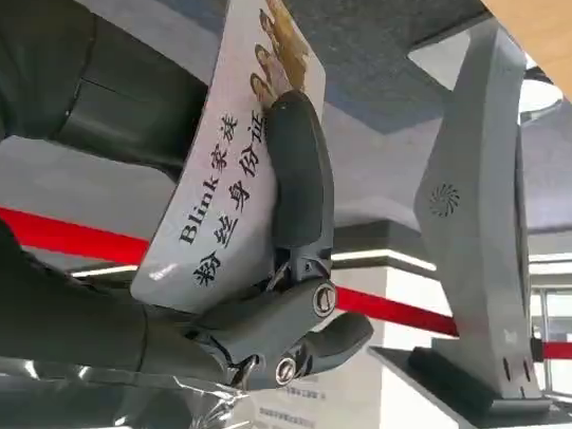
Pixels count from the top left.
closest to cam between the point at (207, 54) and the point at (491, 268)?
Answer: point at (491, 268)
Using depth, how far is the point at (491, 268) from the point at (397, 75)? (in feet) Leave out the unit.
Answer: 2.4
Measure how far the point at (412, 170) and the point at (207, 54) are from each other. (in feet) Leave out the unit.
Answer: 3.8
